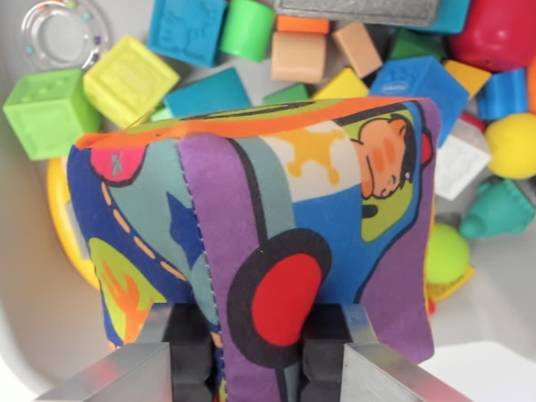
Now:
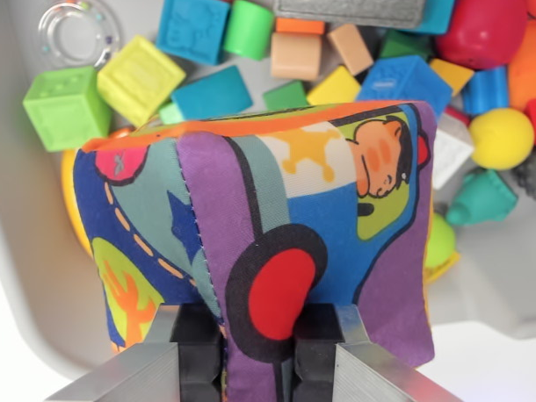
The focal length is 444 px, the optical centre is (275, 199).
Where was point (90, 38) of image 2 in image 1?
[77, 38]
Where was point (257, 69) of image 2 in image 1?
[257, 72]
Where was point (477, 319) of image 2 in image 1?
[493, 339]
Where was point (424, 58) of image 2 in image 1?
[438, 59]
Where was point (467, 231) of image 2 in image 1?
[482, 244]
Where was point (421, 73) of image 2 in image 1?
[435, 75]
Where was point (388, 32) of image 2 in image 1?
[399, 32]
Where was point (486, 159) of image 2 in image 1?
[503, 168]
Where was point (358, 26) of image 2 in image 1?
[365, 25]
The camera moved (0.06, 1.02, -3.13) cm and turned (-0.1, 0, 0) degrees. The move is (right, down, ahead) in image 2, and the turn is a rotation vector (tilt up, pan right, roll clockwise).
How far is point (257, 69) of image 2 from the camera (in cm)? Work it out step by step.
In image 1: (257, 72)
Lens distortion: small
Without the rotation = (257, 72) rotated by (0.1, 0, 0) degrees = (257, 71)
Shift in y = 71 − 69 = 2 px, too small to triangulate
Depth ≈ 46.0 cm
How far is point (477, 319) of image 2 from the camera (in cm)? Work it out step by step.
In image 1: (493, 339)
Lens distortion: small
Without the rotation = (493, 339) rotated by (0.1, 0, 0) degrees = (493, 338)
Shift in y = 338 − 319 = 19 px
Pixels from centre = 338 − 199 = 139 px
Depth = (focal length × move down − pixels from centre × move ahead) / shift = (444 × 1.02 − 139 × (-3.13)) / 19 = (452.88 − (-435.07)) / 19 = 887.95 / 19 = 46.7 cm
